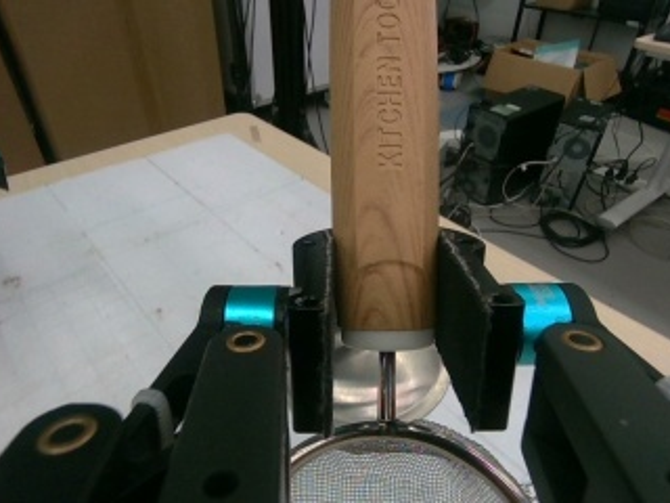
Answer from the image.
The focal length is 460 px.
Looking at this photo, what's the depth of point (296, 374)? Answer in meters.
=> 0.074 meters.
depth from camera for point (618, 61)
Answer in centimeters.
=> 246.0 centimeters.
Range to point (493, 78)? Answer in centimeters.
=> 254.9 centimeters.
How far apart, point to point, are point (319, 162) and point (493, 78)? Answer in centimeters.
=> 225.1 centimeters.
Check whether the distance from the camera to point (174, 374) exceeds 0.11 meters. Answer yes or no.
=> No.
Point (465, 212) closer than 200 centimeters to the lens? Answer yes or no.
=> Yes.
